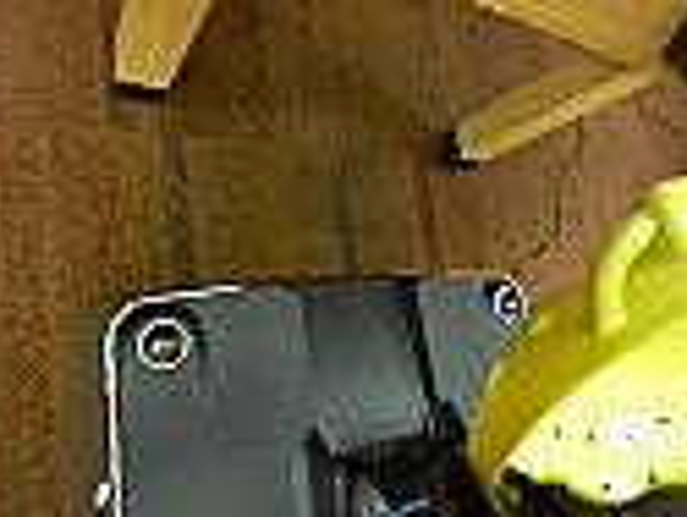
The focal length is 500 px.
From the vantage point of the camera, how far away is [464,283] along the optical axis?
2.608 feet

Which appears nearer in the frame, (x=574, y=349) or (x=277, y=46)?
(x=574, y=349)

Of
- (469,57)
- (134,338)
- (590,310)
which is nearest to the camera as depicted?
(590,310)

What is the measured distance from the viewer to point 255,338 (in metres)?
0.623

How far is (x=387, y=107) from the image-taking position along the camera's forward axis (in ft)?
3.720

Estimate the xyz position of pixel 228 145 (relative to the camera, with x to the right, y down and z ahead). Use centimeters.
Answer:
(-21.1, -20.9, 94.3)

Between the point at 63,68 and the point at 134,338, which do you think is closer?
the point at 134,338

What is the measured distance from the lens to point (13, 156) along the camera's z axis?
78.6 centimetres

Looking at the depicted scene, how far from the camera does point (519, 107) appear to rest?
98.3 centimetres

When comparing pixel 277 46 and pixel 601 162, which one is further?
pixel 601 162

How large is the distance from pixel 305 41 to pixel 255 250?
460 mm

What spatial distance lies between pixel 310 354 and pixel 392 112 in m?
0.672

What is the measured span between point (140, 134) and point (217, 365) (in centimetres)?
47.6

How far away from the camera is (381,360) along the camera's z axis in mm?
731

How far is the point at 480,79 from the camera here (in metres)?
1.301

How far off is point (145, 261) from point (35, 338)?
0.610ft

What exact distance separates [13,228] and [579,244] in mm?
1324

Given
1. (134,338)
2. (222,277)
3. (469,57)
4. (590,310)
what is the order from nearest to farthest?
(590,310)
(134,338)
(222,277)
(469,57)

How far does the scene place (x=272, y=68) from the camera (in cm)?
100.7

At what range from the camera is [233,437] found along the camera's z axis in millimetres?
582

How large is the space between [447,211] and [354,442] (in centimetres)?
66.5

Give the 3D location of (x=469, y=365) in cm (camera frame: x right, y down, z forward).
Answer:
(19.8, 16.8, 76.7)

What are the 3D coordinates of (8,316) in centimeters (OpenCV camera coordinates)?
(-47.8, 8.3, 75.7)
